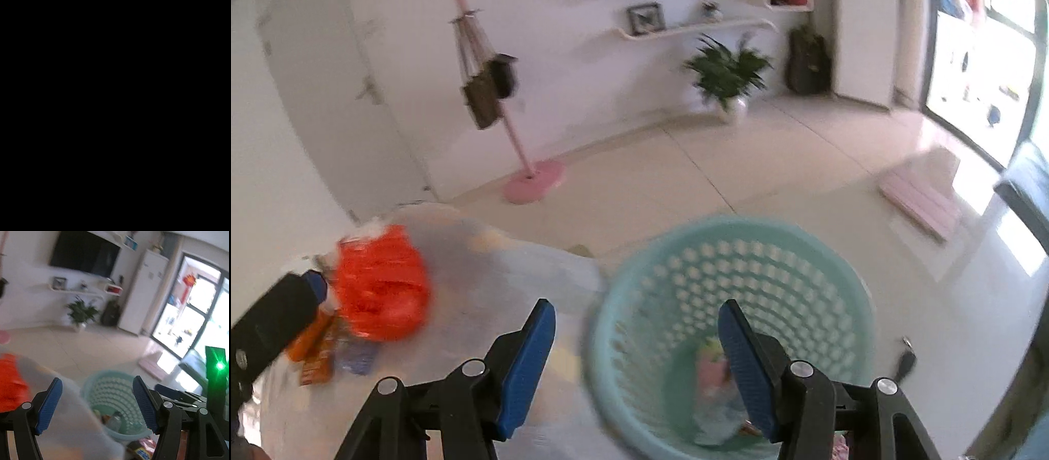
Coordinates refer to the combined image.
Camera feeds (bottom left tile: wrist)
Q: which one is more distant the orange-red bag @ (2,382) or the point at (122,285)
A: the point at (122,285)
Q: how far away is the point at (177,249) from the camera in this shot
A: 1.90 meters
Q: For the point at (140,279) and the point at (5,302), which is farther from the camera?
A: the point at (140,279)
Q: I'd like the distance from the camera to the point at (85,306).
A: 1.97 meters
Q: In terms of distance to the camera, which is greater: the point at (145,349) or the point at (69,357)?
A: the point at (145,349)
